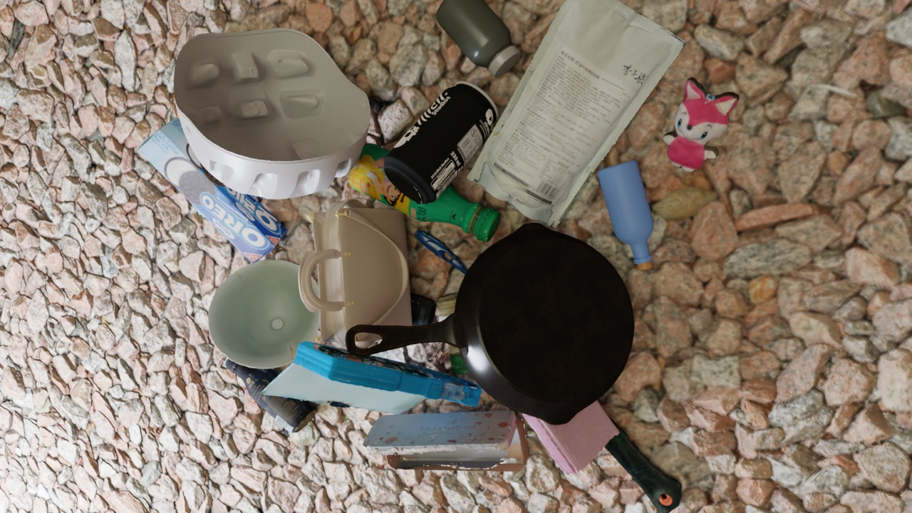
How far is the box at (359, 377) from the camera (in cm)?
86.3
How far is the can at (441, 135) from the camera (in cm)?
80.9
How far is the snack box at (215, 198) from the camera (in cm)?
94.8
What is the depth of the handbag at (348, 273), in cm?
84.3
